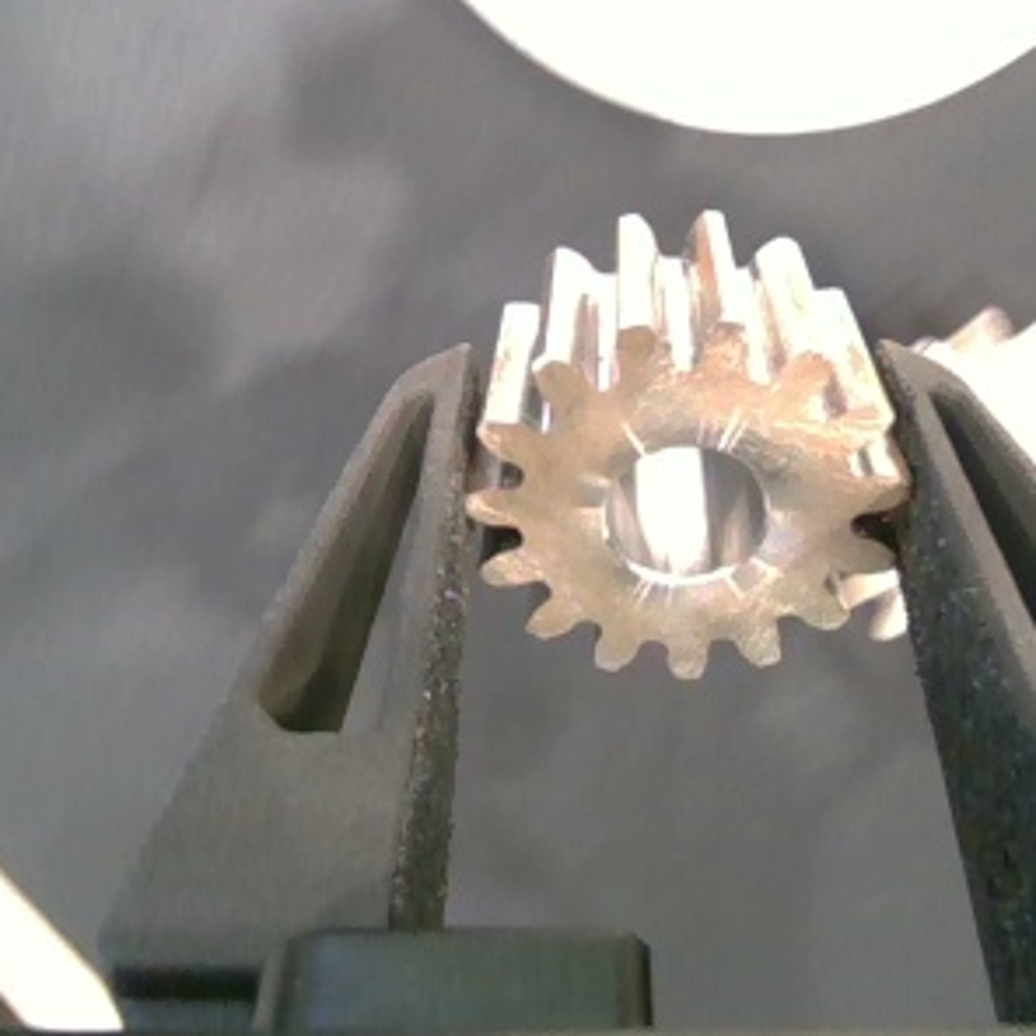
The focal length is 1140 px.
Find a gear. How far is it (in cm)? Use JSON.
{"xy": [684, 418], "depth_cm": 10.1}
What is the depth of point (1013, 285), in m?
0.19
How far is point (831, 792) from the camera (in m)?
0.22
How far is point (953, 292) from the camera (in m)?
0.19
